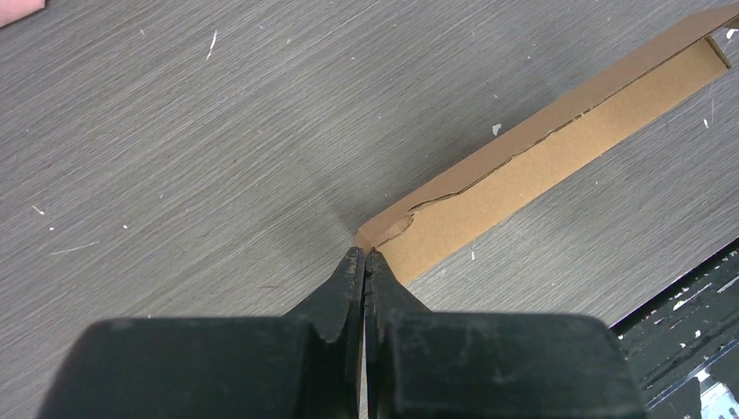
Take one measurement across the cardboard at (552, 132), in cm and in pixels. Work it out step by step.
Physical size ≈ 3.4 cm
Opposite edges: (539, 112), (577, 169)
Apparent size = √((577 − 539)² + (169 − 112)²) = 69 px
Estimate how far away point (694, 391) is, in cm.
31.1
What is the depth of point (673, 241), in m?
0.317
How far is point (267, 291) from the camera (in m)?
0.298
